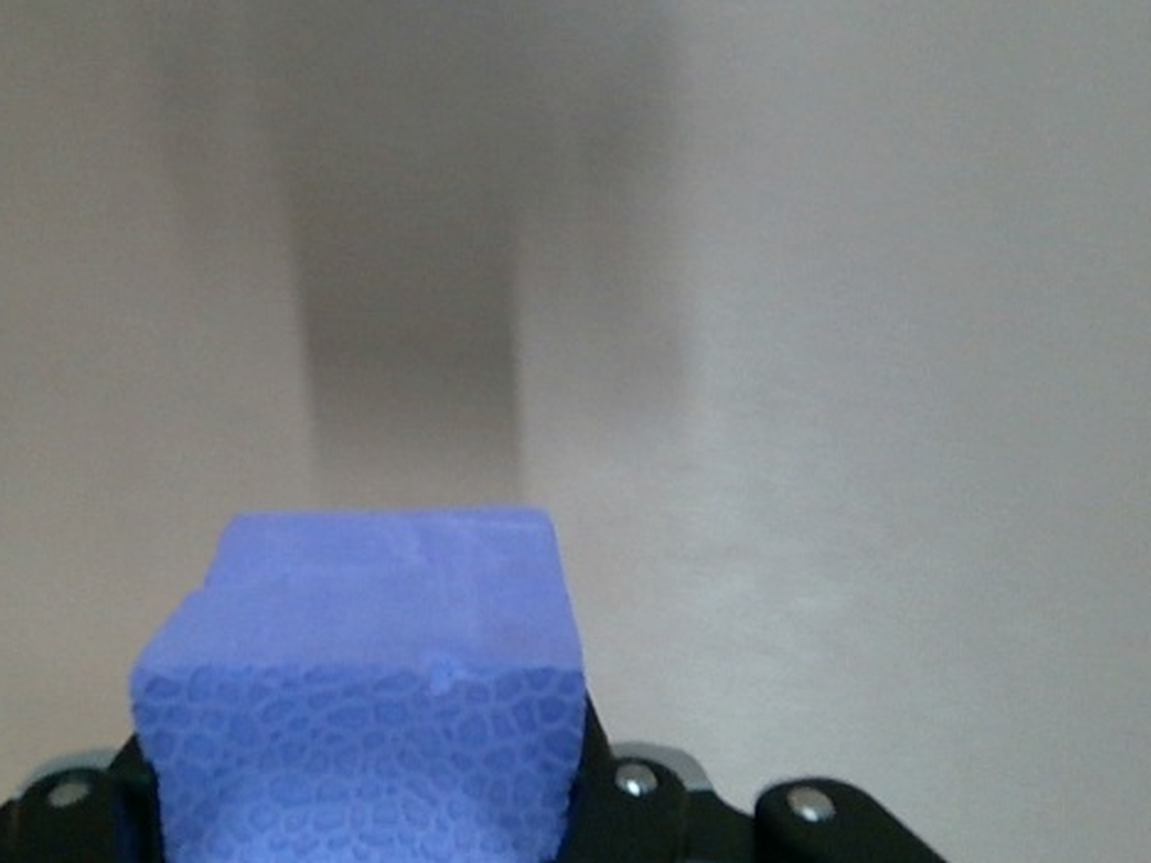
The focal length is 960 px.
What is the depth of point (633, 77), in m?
0.258
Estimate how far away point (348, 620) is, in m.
0.126
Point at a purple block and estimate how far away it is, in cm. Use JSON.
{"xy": [360, 699], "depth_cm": 11.3}
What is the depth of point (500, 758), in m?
0.113
